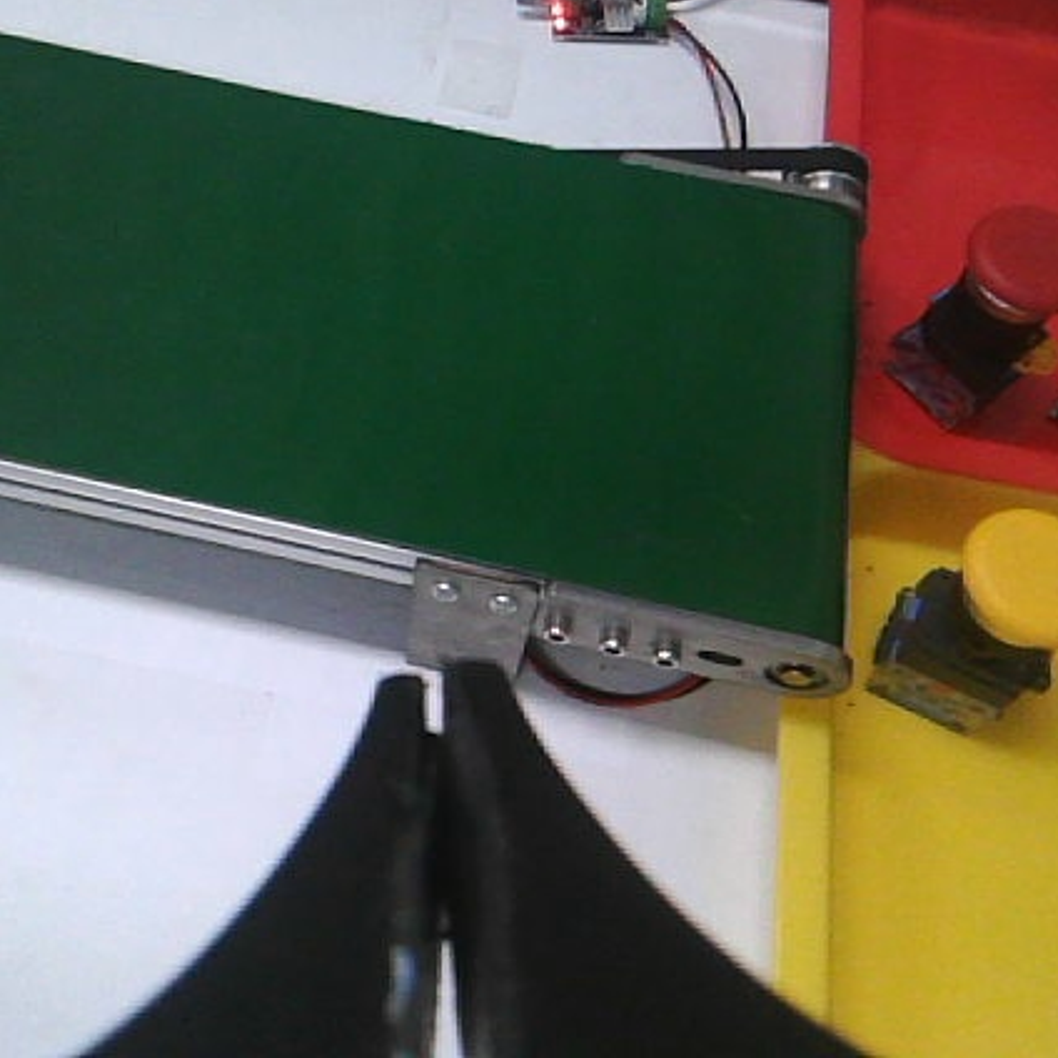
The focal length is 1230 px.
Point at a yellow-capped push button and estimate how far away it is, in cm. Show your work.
Location: (1039, 582)
Opposite edges: (1038, 512), (1038, 647)
Size in pixels = 647 − 512 = 135 px
Real size ≈ 3.6 cm
Distance from the camera = focal length × real size ÷ size in pixels = 1230 × 3.6 ÷ 135 = 32.8 cm
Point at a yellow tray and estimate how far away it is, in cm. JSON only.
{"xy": [1004, 889], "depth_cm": 34.8}
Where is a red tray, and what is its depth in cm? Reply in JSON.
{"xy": [1011, 71], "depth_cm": 51.4}
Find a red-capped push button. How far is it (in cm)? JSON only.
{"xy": [1031, 260], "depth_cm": 36.5}
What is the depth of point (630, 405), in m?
0.34
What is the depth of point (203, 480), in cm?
32.3
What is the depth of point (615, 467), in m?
0.33
